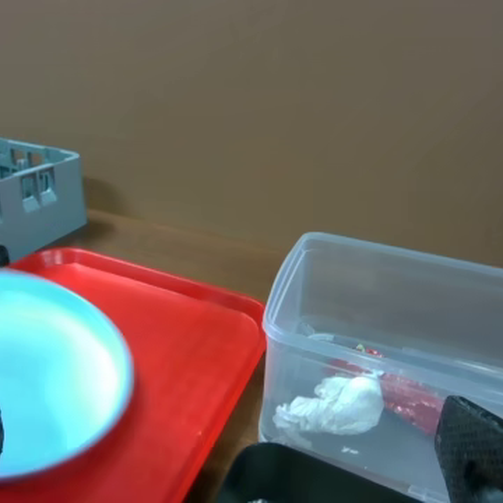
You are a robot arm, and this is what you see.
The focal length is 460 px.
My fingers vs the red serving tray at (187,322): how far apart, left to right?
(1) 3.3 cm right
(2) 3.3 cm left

(2)

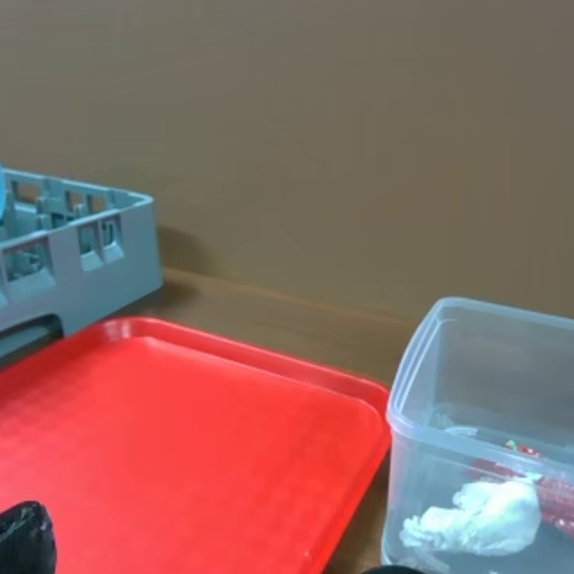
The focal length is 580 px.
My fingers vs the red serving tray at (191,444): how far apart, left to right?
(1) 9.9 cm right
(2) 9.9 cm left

(2)

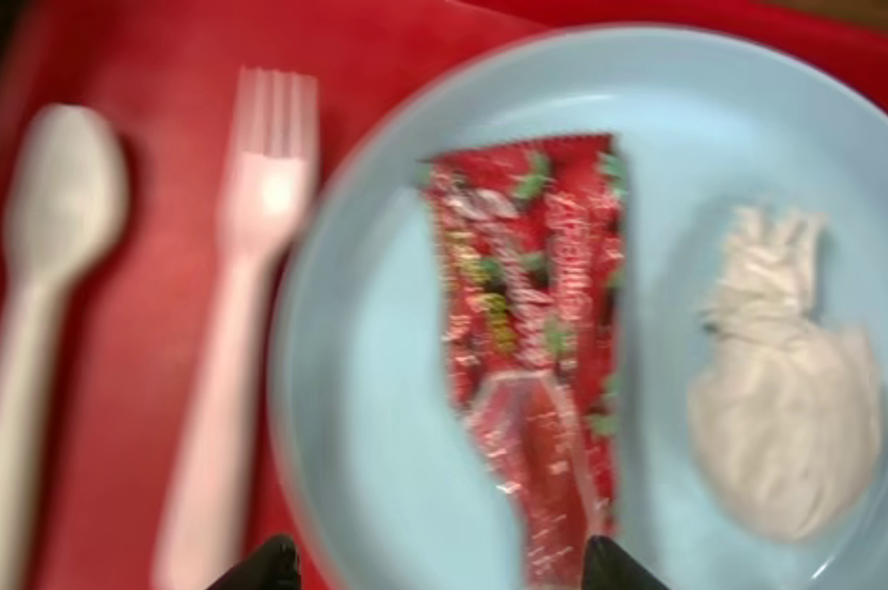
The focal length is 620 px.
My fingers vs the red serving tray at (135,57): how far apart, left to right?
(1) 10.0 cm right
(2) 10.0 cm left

(2)

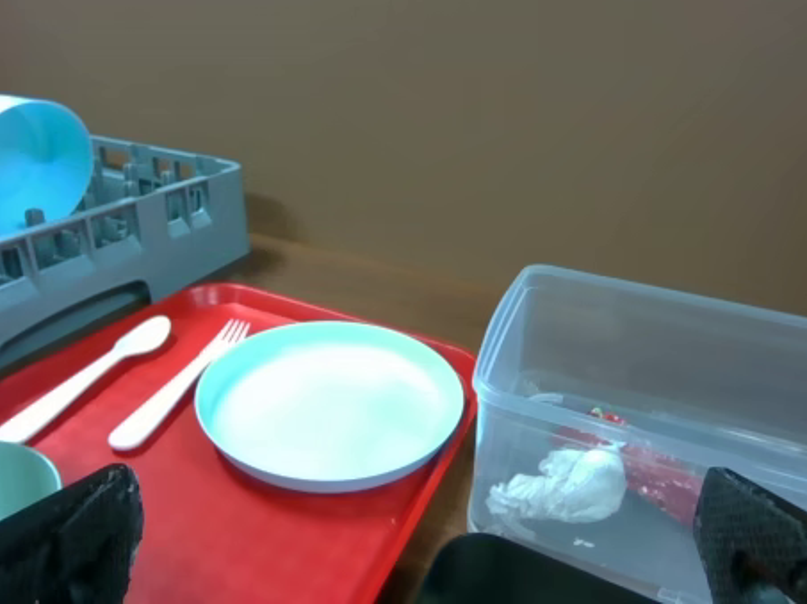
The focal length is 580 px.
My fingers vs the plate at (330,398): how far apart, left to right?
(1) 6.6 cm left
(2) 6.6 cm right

(1)

